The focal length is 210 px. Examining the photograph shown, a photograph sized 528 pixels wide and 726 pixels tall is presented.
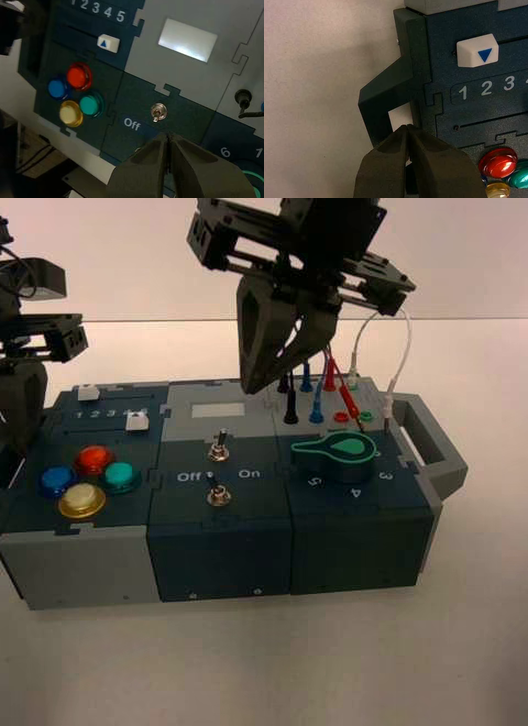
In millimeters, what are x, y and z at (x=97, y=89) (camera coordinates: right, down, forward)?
(-38, -11, 232)

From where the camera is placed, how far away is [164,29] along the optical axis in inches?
7.44

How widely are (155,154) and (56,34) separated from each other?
199 mm

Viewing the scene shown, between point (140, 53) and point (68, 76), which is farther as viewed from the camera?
point (68, 76)

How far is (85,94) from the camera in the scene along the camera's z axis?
0.238 meters

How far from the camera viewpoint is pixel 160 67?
0.646ft

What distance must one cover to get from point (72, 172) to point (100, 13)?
17.90 inches

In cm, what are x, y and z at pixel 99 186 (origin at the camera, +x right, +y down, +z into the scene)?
(-8.3, 22.8, 53.9)

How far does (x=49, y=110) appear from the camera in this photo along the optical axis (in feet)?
0.883

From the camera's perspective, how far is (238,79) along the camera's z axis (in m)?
0.167

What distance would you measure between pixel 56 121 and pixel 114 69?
0.356 feet

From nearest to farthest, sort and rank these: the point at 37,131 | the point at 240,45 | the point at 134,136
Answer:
1. the point at 240,45
2. the point at 134,136
3. the point at 37,131

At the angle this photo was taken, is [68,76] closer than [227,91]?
No

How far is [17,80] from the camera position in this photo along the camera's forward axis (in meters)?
0.416

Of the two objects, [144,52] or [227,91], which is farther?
[144,52]

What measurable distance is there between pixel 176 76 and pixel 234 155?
0.302 feet

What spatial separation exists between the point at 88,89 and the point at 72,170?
1.285 feet

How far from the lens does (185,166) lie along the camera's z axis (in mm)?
89

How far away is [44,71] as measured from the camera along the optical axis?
26.1cm

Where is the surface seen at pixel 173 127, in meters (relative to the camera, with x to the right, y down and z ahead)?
(0.042, 0.029, 0.201)

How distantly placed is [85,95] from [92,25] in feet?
0.245

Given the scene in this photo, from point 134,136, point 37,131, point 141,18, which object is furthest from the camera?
point 37,131

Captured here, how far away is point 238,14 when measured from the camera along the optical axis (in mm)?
160
